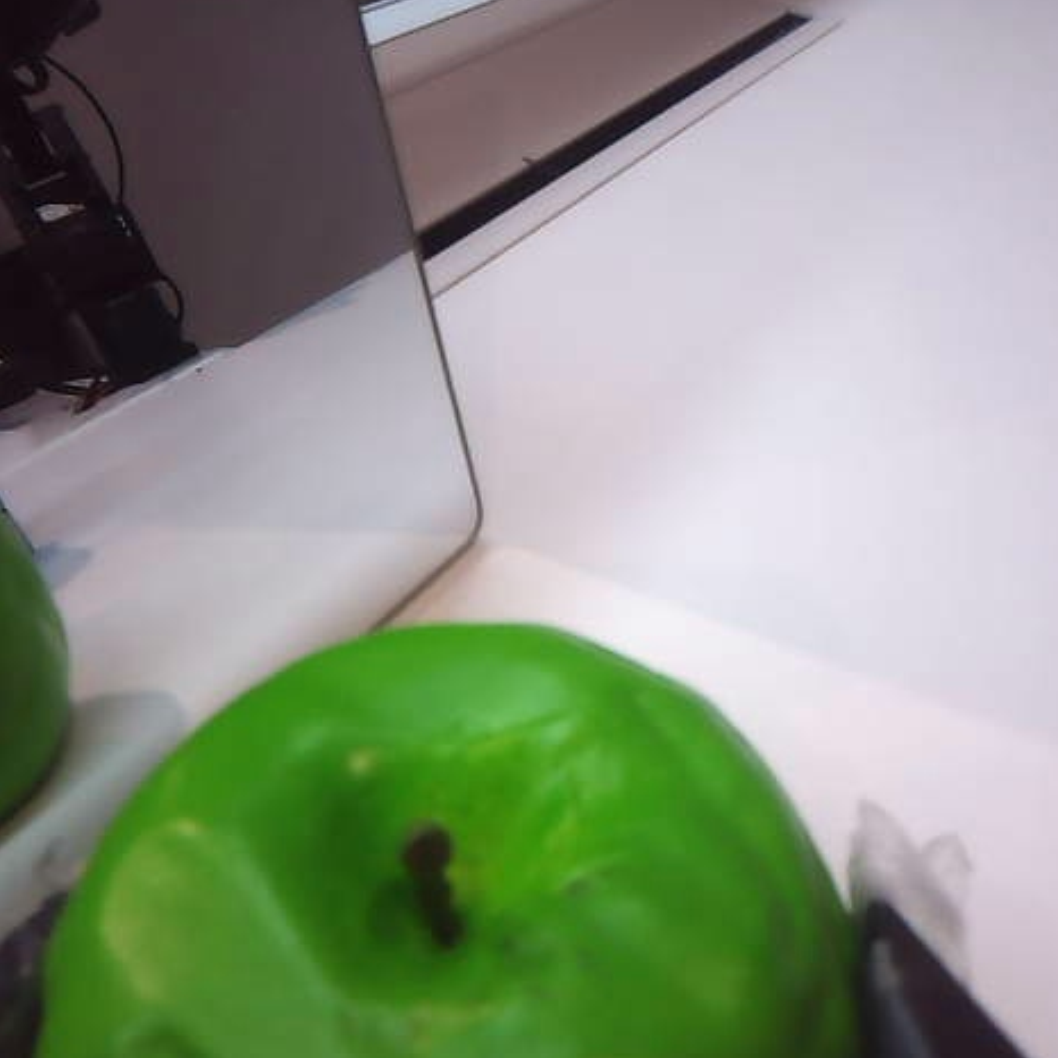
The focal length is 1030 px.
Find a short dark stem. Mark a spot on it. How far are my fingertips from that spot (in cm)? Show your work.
Where the fingertips would meet: at (459, 942), depth ~ 9.5 cm
Short dark stem: at (427, 852), depth ~ 9.1 cm
Ahead = object depth - fingertip depth = 9.1 - 9.5 = -0.4 cm
Right of the fingertips ~ -0.2 cm
Down from the fingertips ~ -0.9 cm
Distance = sqrt(ahead**2 + right**2 + down**2) = sqrt((-0.4)**2 + (-0.2)**2 + (-0.9)**2) = 1.0 cm
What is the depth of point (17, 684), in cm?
14.0
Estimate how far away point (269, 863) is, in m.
0.088
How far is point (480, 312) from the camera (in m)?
0.293
